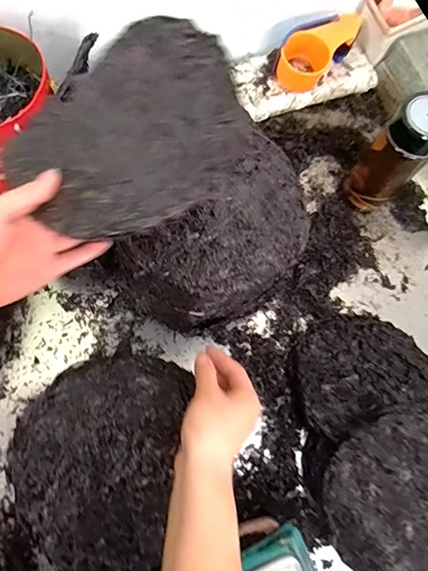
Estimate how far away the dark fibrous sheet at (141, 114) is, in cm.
31.4
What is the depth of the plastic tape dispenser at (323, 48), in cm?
66.7
